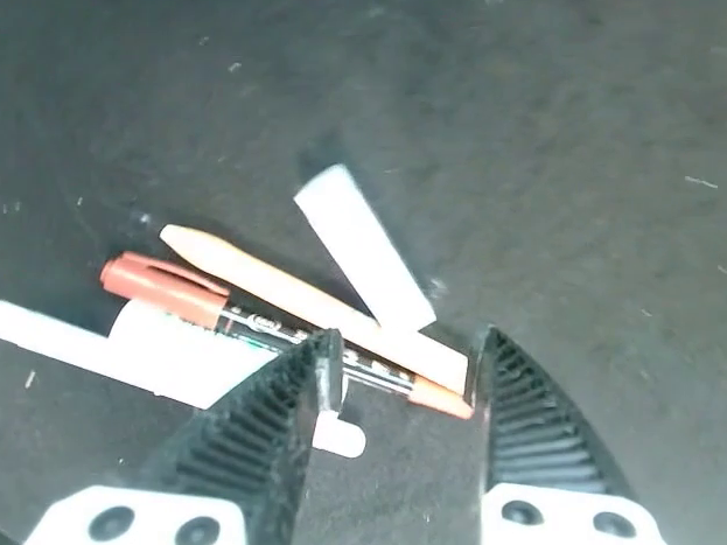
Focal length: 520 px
I'd like the distance from the camera to the white marker near [49, 330].
Options: 3.7 centimeters | 18.0 centimeters | 8.2 centimeters
-> 18.0 centimeters
What's the camera's distance to the red pen near [182, 291]?
Options: 18.4 centimeters | 36.9 centimeters
-> 18.4 centimeters
Is the white tube near [182, 358] set back farther from the camera than the point at [295, 399]?
Options: Yes | No
-> Yes
what is distance of the white flat eraser near [363, 243] to the camera
Options: 18.7 centimeters | 39.9 centimeters
-> 18.7 centimeters
Looking at this photo, what's the depth of the orange pencil near [303, 293]?
Options: 8.6 centimeters | 40.1 centimeters | 86.5 centimeters | 18.6 centimeters
-> 18.6 centimeters
Find the real distance, not the image one, between the white flat eraser near [363, 243] and the point at [104, 480].
Options: 3.1 centimeters | 14.7 centimeters | 1.4 centimeters | 6.7 centimeters
-> 14.7 centimeters
